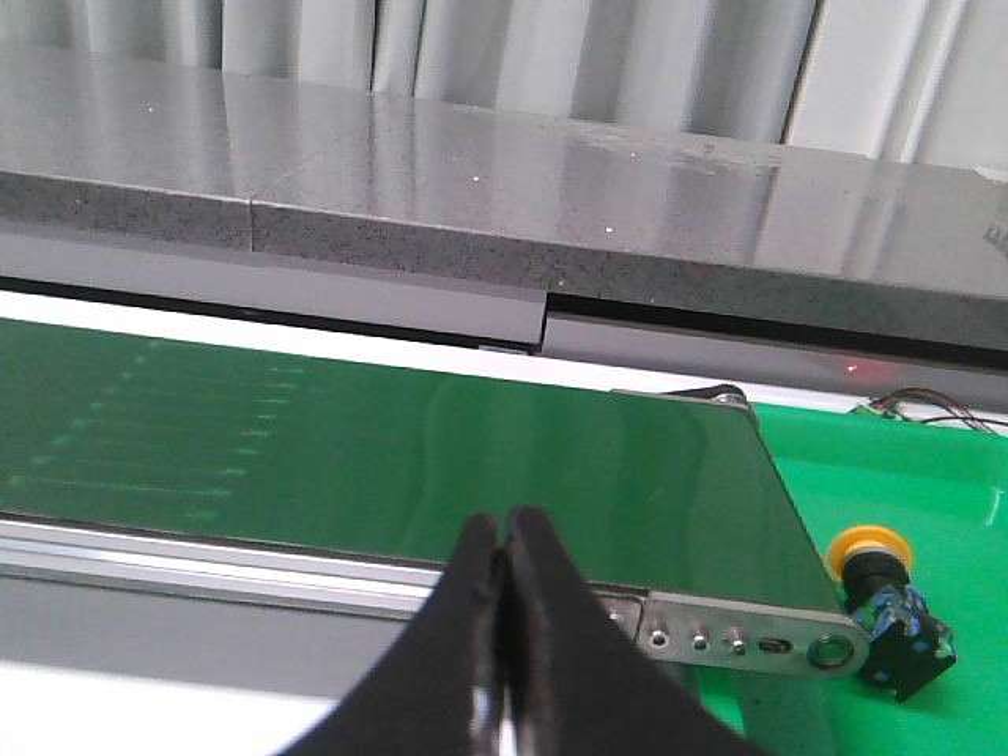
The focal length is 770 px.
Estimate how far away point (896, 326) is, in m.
0.573
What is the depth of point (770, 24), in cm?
107.9
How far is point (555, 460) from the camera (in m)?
0.349
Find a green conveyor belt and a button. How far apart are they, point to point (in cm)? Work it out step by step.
Green conveyor belt: pixel (396, 457), depth ≈ 33.6 cm
Button: pixel (885, 599), depth ≈ 33.2 cm
Gap across the image ≈ 21.7 cm
Depth gap = 33.6 - 33.2 = 0.4 cm
Total distance = √(gap across the image² + depth gap²) = √(21.7² + 0.4²) = 21.7 cm
